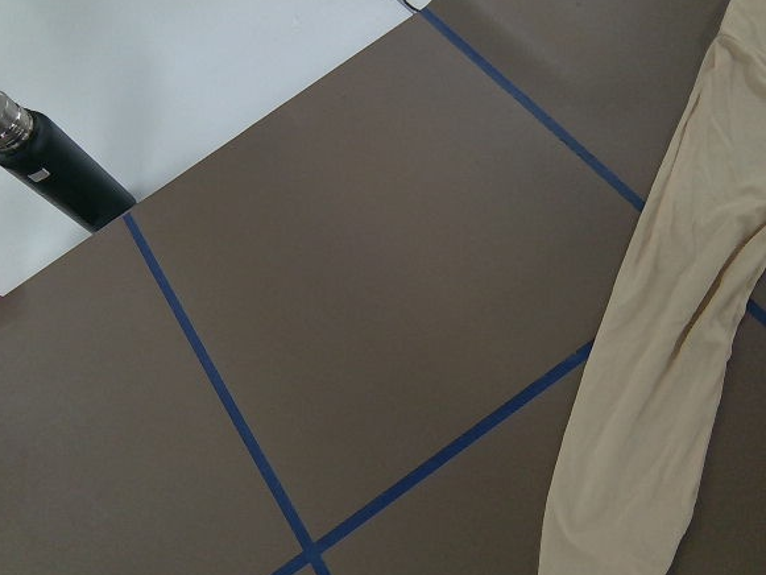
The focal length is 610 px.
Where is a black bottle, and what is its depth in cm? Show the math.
Pixel: (29, 147)
Edges: (25, 184), (68, 135)
Size in pixels = sqrt((68 - 25)^2 + (184 - 135)^2) = 65 px
Actual size: about 6.9 cm
Depth = focal length * actual size / size in pixels = 610 * 6.9 / 65 = 64.8 cm
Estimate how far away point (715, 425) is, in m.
0.464
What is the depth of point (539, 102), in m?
0.609
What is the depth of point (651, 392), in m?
0.479
